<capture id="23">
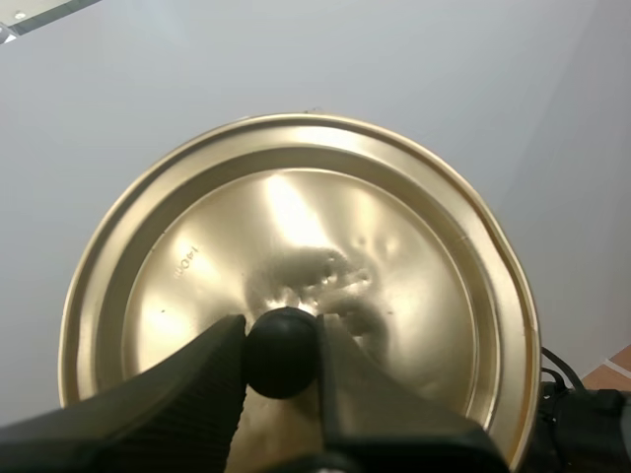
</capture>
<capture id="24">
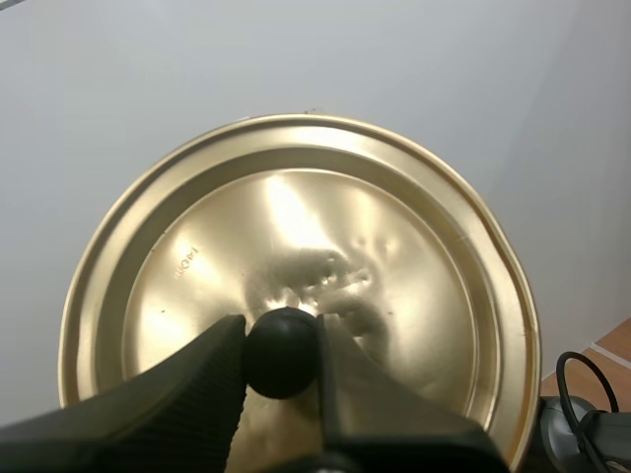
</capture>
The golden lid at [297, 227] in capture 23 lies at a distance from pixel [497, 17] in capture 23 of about 0.516 meters.
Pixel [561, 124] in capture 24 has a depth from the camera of 0.554 meters.
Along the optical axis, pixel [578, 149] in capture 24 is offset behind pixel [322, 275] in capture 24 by 0.427 meters.
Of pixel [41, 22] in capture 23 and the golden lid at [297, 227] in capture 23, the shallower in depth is the golden lid at [297, 227] in capture 23.
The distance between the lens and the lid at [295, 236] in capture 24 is 0.147 meters.
